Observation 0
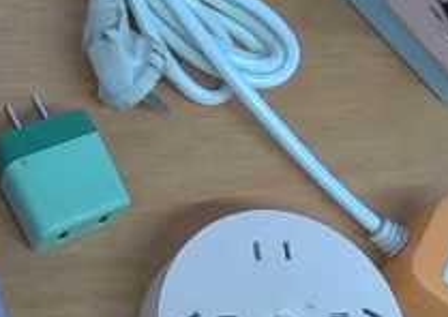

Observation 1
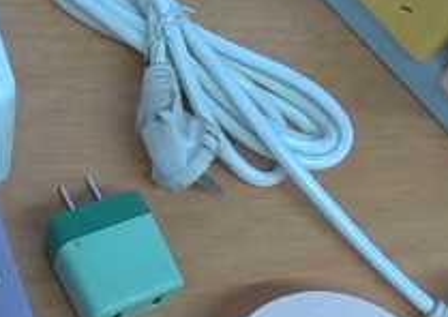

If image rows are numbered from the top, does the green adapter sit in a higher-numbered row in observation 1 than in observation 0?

yes

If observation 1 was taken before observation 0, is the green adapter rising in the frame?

yes

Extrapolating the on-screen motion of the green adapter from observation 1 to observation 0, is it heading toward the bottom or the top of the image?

the top

